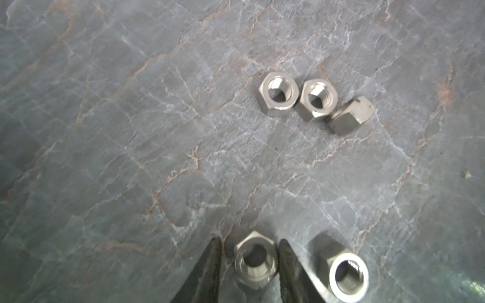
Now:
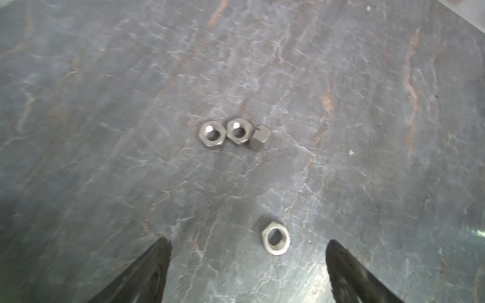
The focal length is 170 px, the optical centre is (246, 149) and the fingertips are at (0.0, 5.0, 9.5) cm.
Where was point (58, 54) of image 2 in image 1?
out of view
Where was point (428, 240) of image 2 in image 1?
out of view
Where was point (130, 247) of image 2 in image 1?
[128, 225]
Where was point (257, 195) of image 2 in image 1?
[322, 200]
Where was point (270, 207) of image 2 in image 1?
[338, 223]
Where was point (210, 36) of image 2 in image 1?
out of view
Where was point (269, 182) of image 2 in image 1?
[342, 185]
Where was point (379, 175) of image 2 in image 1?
out of view
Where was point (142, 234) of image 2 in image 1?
[149, 211]
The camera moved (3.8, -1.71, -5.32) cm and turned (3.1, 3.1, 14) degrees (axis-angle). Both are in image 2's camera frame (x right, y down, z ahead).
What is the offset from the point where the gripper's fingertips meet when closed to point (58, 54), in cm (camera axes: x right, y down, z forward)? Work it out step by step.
In image 1: out of view, so can't triangulate
Estimated depth ≈ 17.4 cm
Right of the camera ≈ -19.4 cm
Down from the camera ≈ -9.2 cm
Offset = (right, down, depth) − fingertips = (-19.4, -9.2, 17.4) − (0.0, 5.0, 9.5) = (-19.4, -14.2, 7.9) cm
Would the fingertips close on that exact spot? no
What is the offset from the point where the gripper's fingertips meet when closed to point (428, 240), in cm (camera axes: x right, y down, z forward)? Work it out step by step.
In image 1: out of view, so can't triangulate
Estimated depth ≈ 16.7 cm
Right of the camera ≈ 17.9 cm
Down from the camera ≈ 8.5 cm
Offset = (right, down, depth) − fingertips = (17.9, 8.5, 16.7) − (0.0, 5.0, 9.5) = (17.9, 3.5, 7.2) cm
Would the fingertips close on that exact spot? no
